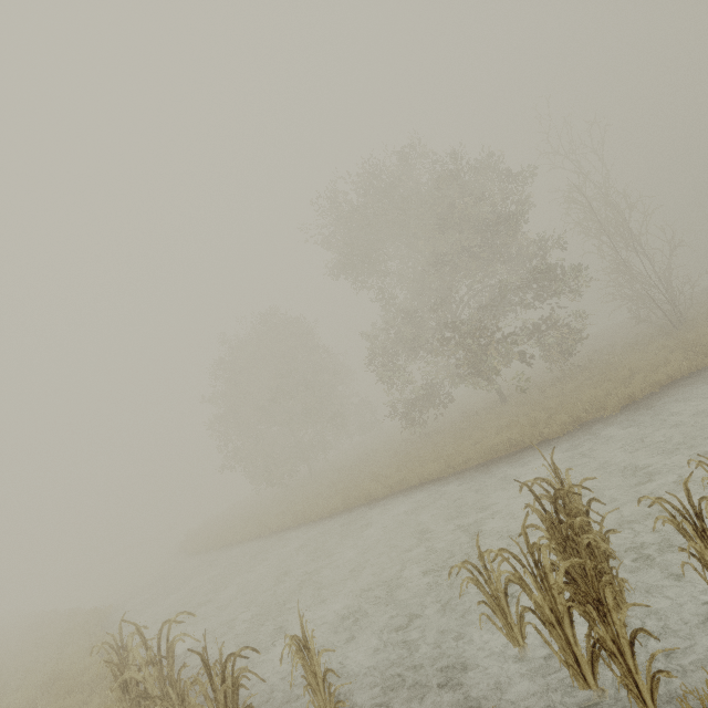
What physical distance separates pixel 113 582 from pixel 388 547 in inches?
1328

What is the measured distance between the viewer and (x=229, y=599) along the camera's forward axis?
38.6 ft

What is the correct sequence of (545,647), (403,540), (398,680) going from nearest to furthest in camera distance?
(545,647)
(398,680)
(403,540)

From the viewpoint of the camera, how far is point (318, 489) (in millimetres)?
23656

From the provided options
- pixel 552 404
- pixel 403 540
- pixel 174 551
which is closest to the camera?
pixel 403 540

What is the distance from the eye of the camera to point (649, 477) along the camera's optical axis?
23.4 ft

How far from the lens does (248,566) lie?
14.6 metres

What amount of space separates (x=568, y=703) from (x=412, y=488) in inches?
423

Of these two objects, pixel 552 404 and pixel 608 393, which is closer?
pixel 608 393

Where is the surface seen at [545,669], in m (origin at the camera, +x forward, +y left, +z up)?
(4.09, -2.22, -3.65)

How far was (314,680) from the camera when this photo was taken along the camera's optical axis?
4.41 m

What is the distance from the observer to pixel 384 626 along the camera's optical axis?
20.9 feet

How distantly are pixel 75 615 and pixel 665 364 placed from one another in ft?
100

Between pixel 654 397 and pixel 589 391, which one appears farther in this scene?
pixel 589 391

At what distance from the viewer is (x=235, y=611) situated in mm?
10469

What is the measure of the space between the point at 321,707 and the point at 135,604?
1820 cm

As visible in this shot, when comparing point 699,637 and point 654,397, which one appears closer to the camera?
point 699,637

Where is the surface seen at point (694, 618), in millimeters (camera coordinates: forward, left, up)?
(3914, -3761, -2929)

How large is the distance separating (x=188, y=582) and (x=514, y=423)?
16.5m

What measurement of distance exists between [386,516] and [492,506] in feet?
14.7

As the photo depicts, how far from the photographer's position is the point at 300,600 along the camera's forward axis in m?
9.16

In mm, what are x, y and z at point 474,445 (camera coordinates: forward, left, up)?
(15547, -5271, -4008)
